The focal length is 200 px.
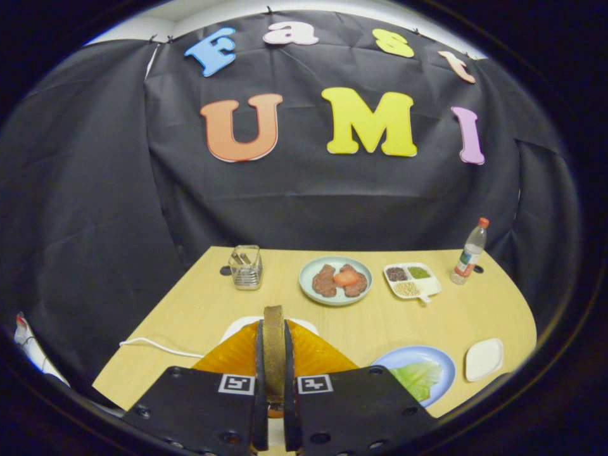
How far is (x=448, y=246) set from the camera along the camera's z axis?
81.4cm

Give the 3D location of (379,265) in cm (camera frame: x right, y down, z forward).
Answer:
(24.6, 13.4, 61.5)

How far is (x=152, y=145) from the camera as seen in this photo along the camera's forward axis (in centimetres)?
57.6

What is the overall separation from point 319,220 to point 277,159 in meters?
0.309

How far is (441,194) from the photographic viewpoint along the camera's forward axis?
712mm

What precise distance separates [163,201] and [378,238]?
0.917 m

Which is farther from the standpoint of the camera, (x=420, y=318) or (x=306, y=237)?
(x=306, y=237)

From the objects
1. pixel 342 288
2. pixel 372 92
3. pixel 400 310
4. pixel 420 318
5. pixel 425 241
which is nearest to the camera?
pixel 420 318

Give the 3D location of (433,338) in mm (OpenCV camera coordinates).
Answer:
(305, 278, 318)

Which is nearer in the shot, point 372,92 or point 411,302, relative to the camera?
point 411,302

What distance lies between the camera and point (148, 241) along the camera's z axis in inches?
25.14

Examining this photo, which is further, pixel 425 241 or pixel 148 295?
pixel 425 241

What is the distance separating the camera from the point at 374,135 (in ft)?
2.132

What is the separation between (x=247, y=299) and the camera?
1.559 feet

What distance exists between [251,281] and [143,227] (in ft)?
1.724

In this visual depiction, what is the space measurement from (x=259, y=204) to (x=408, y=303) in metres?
0.635

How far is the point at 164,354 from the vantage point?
26.0 cm

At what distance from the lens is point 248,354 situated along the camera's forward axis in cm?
8.1

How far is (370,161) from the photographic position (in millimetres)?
694

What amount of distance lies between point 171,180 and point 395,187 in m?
0.899

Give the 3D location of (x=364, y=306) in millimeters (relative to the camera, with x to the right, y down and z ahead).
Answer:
(152, 217, 448)

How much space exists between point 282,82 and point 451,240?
107.2cm

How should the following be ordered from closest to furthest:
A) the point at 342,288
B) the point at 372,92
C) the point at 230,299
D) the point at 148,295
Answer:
the point at 230,299
the point at 342,288
the point at 372,92
the point at 148,295
